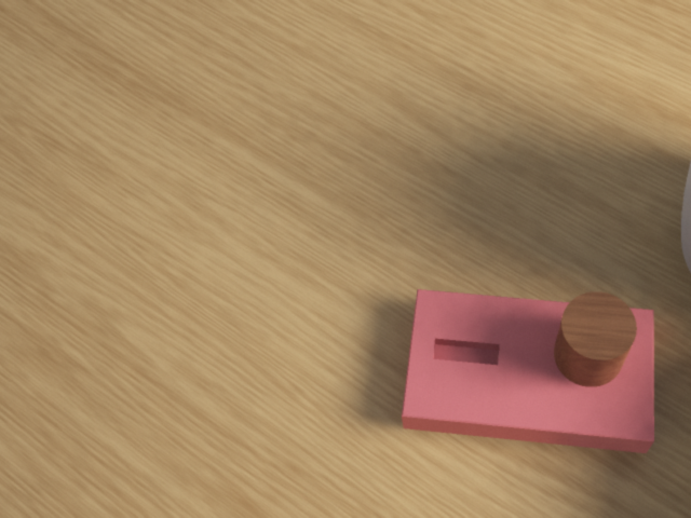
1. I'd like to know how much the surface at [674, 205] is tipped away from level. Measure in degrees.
0 degrees
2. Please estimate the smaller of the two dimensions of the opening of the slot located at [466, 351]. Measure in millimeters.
8 mm
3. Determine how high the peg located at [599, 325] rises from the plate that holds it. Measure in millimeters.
27 mm
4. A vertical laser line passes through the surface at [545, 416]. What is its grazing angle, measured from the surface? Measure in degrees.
90 degrees
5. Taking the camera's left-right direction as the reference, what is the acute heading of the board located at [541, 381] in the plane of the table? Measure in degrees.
8 degrees
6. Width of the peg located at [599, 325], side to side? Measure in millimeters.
25 mm
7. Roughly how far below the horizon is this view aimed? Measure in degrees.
62 degrees
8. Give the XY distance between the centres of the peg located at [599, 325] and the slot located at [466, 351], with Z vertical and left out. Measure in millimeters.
45 mm
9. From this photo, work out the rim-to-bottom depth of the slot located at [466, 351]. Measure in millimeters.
6 mm
